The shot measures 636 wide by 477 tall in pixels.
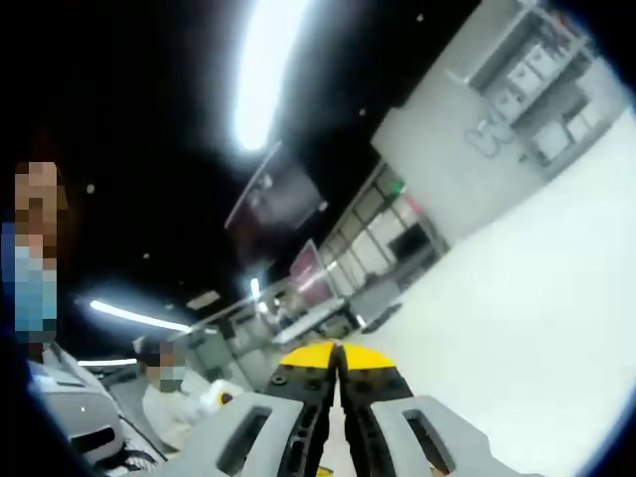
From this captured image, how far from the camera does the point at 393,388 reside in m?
0.063

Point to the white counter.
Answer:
(537, 318)

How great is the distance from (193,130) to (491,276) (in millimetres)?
2291

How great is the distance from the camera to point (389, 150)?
110.02 inches

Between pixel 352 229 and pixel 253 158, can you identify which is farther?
pixel 352 229

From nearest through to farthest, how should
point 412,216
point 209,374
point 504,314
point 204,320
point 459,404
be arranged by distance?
point 459,404
point 504,314
point 412,216
point 209,374
point 204,320

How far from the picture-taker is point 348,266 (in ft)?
17.878

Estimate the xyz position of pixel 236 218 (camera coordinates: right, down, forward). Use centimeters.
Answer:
(-48.4, -14.9, 97.8)

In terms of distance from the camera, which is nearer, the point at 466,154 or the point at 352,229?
the point at 466,154

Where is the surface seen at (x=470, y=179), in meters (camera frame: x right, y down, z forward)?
(1.717, -0.849, 2.116)

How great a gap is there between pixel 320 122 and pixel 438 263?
2213 millimetres

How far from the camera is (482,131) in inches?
69.92

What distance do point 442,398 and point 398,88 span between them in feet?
10.266

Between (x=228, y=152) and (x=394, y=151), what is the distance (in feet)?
7.283

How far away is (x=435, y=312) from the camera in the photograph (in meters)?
0.431

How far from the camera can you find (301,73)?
4.998 feet

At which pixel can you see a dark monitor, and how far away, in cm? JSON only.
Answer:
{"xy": [273, 199], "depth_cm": 80.8}

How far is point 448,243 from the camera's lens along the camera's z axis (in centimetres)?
255.9

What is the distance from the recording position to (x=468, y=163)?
207.3 cm
